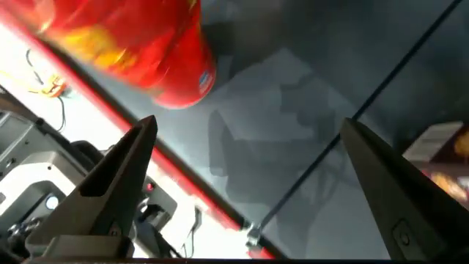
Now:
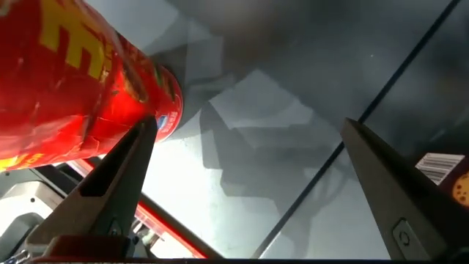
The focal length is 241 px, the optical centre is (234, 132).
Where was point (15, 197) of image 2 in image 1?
[32, 164]
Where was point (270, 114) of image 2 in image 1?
[293, 87]
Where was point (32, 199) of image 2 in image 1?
[49, 167]
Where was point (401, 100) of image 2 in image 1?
[408, 83]
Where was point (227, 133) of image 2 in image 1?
[254, 101]
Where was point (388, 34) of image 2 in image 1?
[398, 27]
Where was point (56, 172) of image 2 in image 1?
[72, 148]
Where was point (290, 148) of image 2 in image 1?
[309, 118]
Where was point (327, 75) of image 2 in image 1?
[344, 57]
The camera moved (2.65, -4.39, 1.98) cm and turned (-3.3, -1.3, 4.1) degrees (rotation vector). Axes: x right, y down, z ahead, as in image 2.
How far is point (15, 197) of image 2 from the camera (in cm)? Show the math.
Match in image 1: (32, 164)
Lens distortion: small
Without the rotation = (32, 164) rotated by (3.3, 1.3, -4.1) degrees = (45, 163)
Shift in y = 163 - 197 = -34 px
Pixels from centre = 163 - 132 = 31 px
Depth = (focal length × move down - pixels from centre × move ahead) / shift = (241 × (-4.39) - 31 × 1.98) / (-34) = (-1057.99 - 61.38) / (-34) = -1119.37 / (-34) = 32.9 cm
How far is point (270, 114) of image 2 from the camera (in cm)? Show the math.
Match in image 1: (293, 87)
Lens distortion: small
Without the rotation = (293, 87) rotated by (3.3, 1.3, -4.1) degrees = (296, 68)
Shift in y = 68 - 114 = -46 px
Pixels from centre = 68 - 132 = -64 px
Depth = (focal length × move down - pixels from centre × move ahead) / shift = (241 × (-4.39) - (-64) × 1.98) / (-46) = (-1057.99 - (-126.72)) / (-46) = -931.27 / (-46) = 20.2 cm
